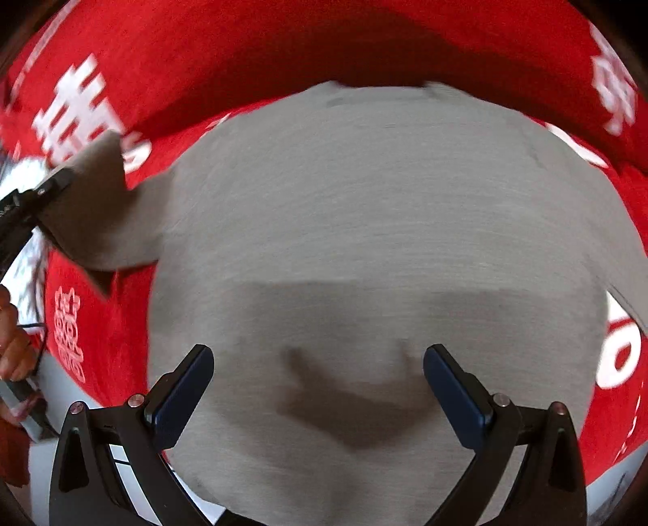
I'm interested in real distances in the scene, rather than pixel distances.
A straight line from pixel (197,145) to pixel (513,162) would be 0.332 metres long.
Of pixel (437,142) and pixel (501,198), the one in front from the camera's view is pixel (501,198).
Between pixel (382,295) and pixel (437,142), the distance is 0.131 metres.
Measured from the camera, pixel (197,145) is 0.247 metres away.
